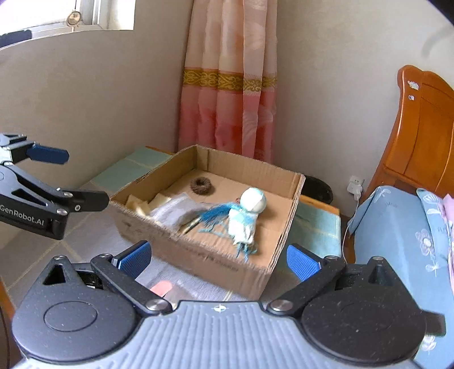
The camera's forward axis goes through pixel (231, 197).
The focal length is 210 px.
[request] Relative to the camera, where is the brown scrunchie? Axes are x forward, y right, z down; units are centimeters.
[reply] (43.4, -4.1, -2.0)
